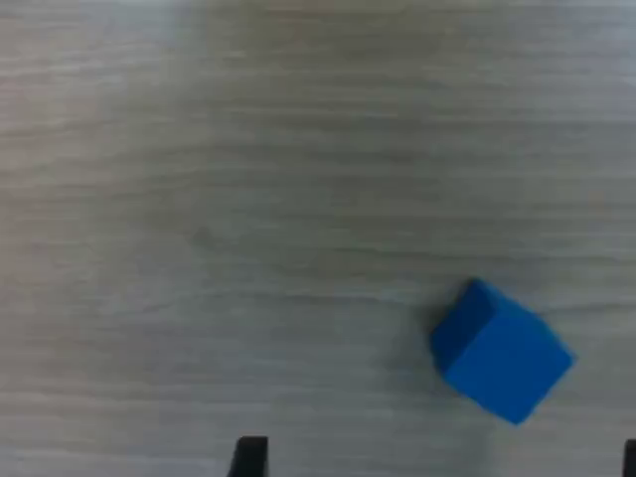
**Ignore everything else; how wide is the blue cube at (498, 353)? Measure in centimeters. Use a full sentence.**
In reality, the blue cube at (498, 353) is 3.4 centimeters wide.

